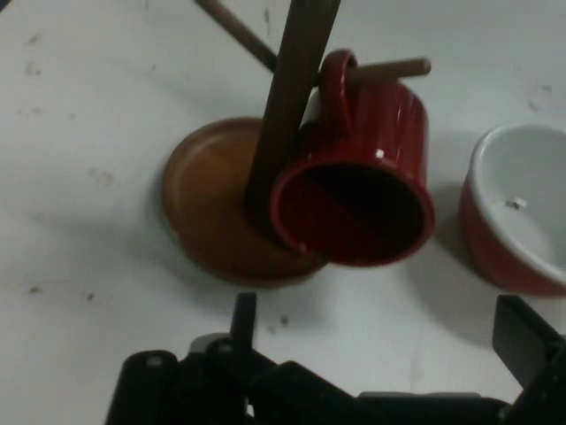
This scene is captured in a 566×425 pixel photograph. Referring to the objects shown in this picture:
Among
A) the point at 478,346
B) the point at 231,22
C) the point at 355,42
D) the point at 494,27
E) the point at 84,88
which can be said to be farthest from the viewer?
the point at 494,27

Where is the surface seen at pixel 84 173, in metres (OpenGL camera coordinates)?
(-0.153, 0.030, -0.412)

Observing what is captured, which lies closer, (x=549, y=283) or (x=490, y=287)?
(x=549, y=283)

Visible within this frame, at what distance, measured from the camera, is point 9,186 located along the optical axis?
1.290ft

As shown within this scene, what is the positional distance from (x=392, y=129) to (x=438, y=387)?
0.184m

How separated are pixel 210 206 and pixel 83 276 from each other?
10.2 cm

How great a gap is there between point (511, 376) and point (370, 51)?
0.347m

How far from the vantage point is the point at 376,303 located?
40.0 centimetres

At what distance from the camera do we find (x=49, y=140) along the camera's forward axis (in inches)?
16.63

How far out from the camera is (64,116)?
43.9 cm

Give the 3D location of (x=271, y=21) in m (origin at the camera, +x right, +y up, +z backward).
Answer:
(-0.012, 0.199, -0.564)

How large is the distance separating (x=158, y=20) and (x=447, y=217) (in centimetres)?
33.2

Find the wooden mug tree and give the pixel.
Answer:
(293, 115)

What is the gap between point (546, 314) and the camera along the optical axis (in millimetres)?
427

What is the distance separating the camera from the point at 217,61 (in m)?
0.513

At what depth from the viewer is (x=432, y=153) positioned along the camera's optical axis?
0.502 meters

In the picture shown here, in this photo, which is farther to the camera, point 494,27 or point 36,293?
point 494,27

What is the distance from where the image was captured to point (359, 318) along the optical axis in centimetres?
39.1
